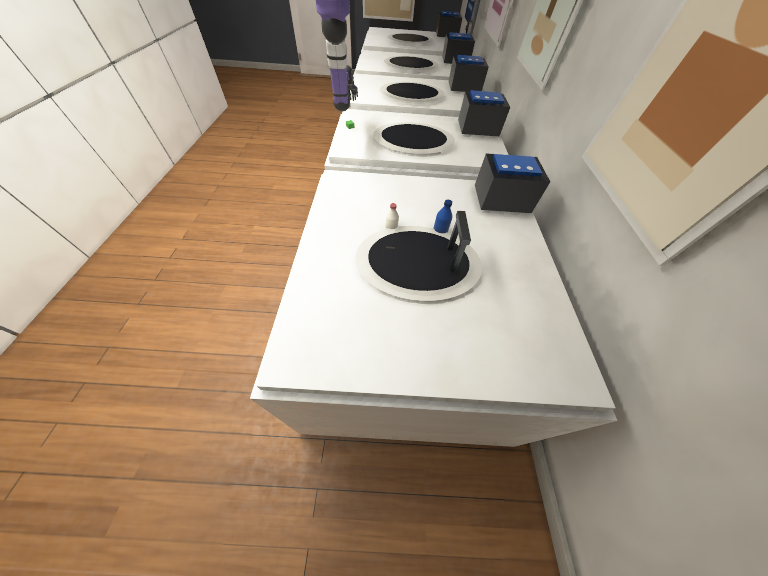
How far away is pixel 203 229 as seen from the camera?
8.579 ft

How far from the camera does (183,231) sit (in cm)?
258.7

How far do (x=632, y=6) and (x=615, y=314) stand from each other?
134.4cm

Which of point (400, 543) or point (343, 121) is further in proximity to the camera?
point (343, 121)

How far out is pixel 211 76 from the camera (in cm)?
376.0

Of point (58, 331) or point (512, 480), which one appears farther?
point (58, 331)

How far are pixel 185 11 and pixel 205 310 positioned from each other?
3.770 metres

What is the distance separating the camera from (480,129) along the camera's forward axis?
203.0cm

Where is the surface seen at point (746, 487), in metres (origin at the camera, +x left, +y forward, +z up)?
(-0.973, 0.729, -0.536)

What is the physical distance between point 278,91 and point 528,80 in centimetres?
422.8

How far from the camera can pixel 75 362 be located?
1.829 metres

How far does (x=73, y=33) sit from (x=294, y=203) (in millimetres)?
1993

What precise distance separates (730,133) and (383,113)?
6.650 ft

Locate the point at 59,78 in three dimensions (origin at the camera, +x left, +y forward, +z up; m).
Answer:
(2.460, 2.057, 1.588)

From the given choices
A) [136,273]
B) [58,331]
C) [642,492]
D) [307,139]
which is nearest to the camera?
[642,492]

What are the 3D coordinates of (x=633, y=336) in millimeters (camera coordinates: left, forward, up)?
(-992, 1079, -193)

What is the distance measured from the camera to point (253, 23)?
4.736 metres

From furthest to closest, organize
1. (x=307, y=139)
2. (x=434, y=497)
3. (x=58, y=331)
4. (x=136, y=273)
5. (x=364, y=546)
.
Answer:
(x=307, y=139)
(x=136, y=273)
(x=58, y=331)
(x=434, y=497)
(x=364, y=546)

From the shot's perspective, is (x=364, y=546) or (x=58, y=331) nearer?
(x=364, y=546)

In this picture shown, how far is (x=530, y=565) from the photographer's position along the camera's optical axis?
4.446ft

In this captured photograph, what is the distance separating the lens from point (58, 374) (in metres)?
1.779

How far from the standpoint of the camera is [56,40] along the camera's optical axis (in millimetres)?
2024

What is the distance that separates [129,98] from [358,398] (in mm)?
3631
